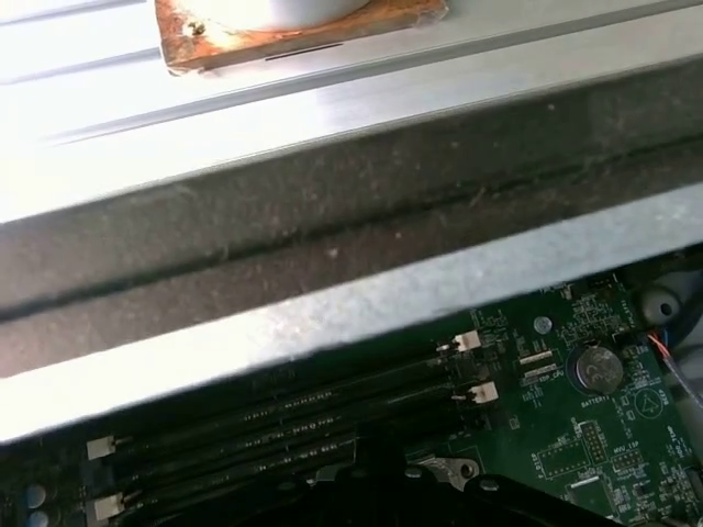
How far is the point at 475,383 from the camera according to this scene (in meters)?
0.17

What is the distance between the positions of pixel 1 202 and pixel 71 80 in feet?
0.24

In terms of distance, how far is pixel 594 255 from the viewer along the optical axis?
4.1 centimetres

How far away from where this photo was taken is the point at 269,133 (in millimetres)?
228

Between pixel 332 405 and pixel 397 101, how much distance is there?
6.32 inches

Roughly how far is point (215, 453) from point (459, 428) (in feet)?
0.32

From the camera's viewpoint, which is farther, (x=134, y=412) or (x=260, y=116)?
(x=260, y=116)

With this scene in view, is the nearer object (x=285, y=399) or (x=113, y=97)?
(x=285, y=399)

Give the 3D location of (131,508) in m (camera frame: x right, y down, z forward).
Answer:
(-0.081, 0.089, 0.158)

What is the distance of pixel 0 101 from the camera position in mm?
228

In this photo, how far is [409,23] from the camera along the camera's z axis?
0.798 ft

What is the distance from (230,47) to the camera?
0.23 meters

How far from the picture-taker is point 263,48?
0.23 m

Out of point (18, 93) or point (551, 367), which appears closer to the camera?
point (551, 367)

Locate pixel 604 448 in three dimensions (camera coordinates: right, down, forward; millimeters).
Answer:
(106, 75, 179)

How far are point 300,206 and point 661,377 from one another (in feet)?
0.69

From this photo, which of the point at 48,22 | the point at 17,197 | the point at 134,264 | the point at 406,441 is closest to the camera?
the point at 134,264

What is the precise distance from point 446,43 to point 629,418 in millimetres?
211

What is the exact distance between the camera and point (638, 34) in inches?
9.82

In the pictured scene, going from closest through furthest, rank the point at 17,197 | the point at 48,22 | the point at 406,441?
the point at 406,441
the point at 17,197
the point at 48,22

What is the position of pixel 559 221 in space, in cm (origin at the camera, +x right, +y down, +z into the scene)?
(2.0, -0.5, 4.2)

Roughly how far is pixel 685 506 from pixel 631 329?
7.2 centimetres

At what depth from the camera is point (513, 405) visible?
0.597 ft
